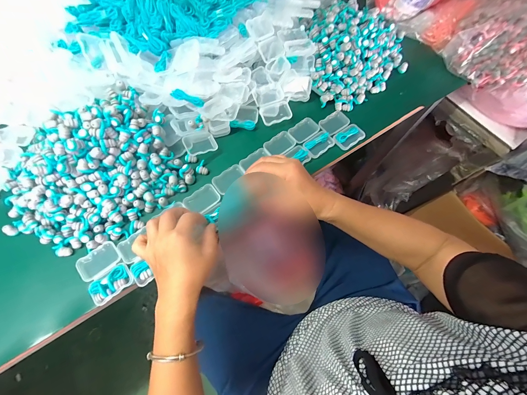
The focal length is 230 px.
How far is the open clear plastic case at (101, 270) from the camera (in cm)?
34.1
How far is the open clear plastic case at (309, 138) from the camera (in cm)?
43.2
